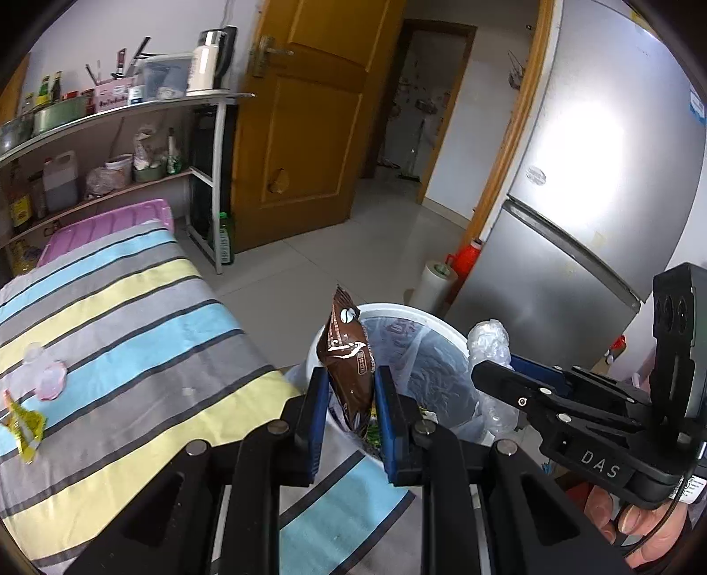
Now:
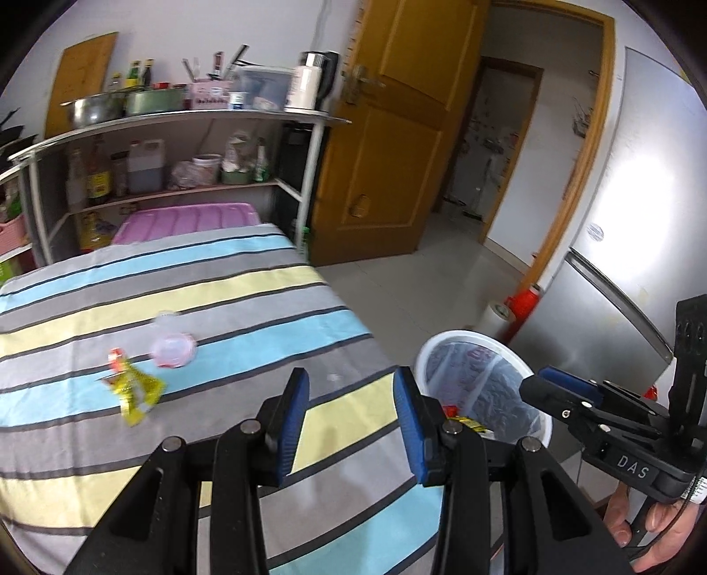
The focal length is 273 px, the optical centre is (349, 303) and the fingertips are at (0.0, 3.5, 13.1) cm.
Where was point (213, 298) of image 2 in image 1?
[86, 316]
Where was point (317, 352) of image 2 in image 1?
[173, 362]
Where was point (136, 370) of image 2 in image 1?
[20, 409]
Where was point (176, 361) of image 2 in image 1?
[52, 392]
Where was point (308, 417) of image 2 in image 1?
[159, 443]
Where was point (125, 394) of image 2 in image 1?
[17, 434]
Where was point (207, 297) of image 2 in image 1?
[81, 316]
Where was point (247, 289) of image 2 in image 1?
[117, 299]
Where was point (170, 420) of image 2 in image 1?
[51, 455]
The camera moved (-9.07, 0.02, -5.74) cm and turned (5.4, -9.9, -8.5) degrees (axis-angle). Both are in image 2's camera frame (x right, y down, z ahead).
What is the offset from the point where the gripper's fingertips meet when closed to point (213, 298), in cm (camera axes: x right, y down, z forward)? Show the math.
Same point in image 1: (86, 316)
Lens distortion: too large to triangulate
Estimated depth ≈ 29.6 cm
Right of the camera ≈ -16.2 cm
Down from the camera ≈ -0.6 cm
From the fingertips = (right, down, depth) - fingertips = (-16.2, -0.6, 29.6) - (0.0, 3.5, 13.1) = (-16.2, -4.1, 16.5) cm
Between the fingers? no
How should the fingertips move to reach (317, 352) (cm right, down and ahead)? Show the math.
Same point in image 1: (173, 362)
Lens distortion: too large to triangulate
Estimated depth ≈ 27.1 cm
Right of the camera = (x - centre x) · depth / focal length = (317 - 349) · 27.1 / 273 = -3.2 cm
Down from the camera = (y - centre y) · depth / focal length = (352 - 303) · 27.1 / 273 = 4.9 cm
From the fingertips = (right, down, depth) - fingertips = (-3.2, 4.9, 27.1) - (0.0, 3.5, 13.1) = (-3.2, 1.4, 14.0) cm
Between the fingers? no
